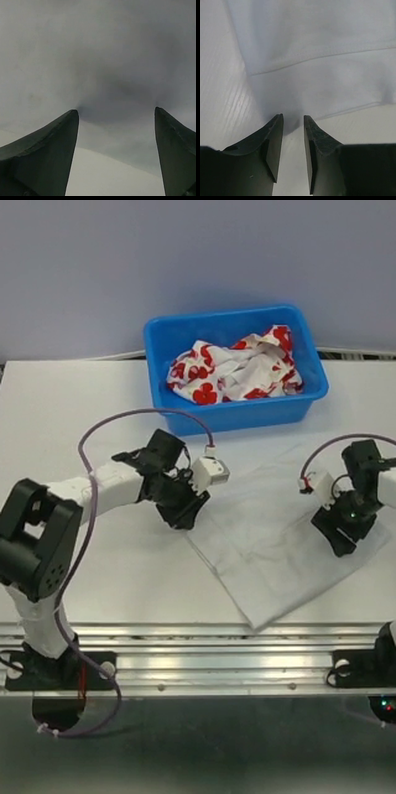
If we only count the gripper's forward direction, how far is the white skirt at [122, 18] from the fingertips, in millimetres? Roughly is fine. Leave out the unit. 20
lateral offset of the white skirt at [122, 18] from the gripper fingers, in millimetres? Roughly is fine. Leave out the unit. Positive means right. 5
